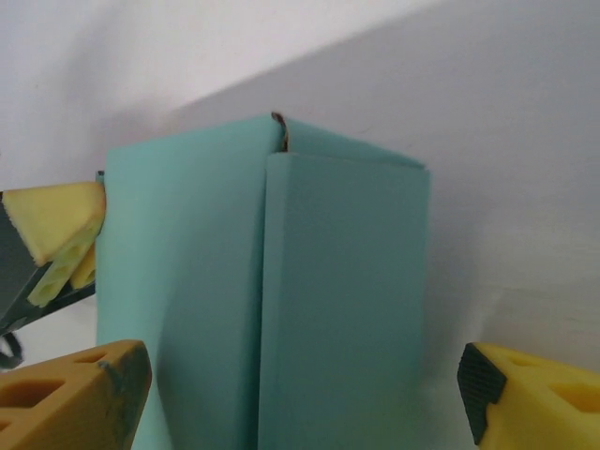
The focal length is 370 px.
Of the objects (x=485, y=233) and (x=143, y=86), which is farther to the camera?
(x=143, y=86)

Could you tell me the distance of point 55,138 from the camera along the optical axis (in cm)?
34.2

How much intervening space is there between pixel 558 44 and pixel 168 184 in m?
0.109

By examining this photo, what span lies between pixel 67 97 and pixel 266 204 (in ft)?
1.091

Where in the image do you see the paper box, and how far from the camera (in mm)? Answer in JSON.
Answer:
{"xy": [281, 280], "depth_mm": 69}

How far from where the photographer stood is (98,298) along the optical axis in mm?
168

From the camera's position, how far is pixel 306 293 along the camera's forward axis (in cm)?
7.2

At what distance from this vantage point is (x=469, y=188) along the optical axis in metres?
0.101

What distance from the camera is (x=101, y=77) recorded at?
263 mm

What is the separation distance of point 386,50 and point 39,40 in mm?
396

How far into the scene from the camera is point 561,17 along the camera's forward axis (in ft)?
0.281

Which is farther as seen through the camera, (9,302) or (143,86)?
(143,86)

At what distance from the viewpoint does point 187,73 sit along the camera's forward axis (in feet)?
0.624

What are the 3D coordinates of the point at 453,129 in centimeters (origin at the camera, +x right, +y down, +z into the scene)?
(4.3, -2.7, 10.3)

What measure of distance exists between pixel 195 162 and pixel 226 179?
0.72 inches

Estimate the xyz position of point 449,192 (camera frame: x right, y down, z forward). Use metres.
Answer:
(0.042, -0.009, 0.105)

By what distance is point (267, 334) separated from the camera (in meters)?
0.069
